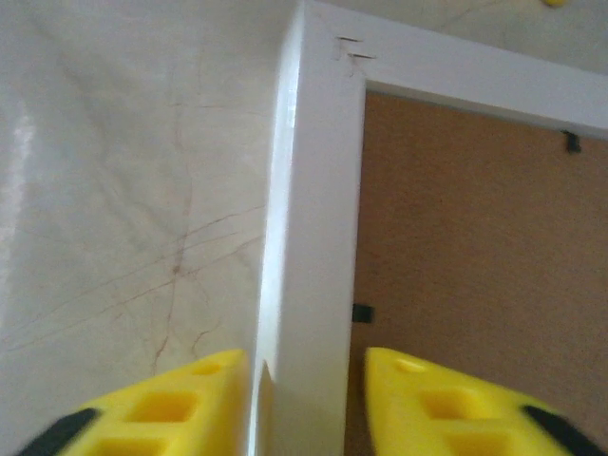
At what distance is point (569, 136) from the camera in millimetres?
132

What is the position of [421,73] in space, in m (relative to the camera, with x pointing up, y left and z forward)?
(0.046, -0.036, 0.110)

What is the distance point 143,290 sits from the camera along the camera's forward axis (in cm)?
10.0

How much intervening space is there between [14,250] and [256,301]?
0.06 metres

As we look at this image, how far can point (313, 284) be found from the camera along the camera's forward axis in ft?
0.31

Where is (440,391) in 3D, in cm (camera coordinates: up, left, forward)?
(-3.1, -2.7, 7.0)

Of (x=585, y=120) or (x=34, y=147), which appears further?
(x=585, y=120)

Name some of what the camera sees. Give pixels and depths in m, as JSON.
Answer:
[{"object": "white rail", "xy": [318, 190], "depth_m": 0.098}]

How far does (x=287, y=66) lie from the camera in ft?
0.35

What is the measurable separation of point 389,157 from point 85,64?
0.09 meters

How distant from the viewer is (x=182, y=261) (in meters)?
0.10

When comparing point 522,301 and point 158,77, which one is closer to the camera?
point 158,77

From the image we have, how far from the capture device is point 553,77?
12.4 centimetres

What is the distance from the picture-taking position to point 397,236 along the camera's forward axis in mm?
114

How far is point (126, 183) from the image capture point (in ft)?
0.33

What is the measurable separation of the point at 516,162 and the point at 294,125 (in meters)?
0.08

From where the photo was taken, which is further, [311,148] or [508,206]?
[508,206]

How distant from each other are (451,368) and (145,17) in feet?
0.45
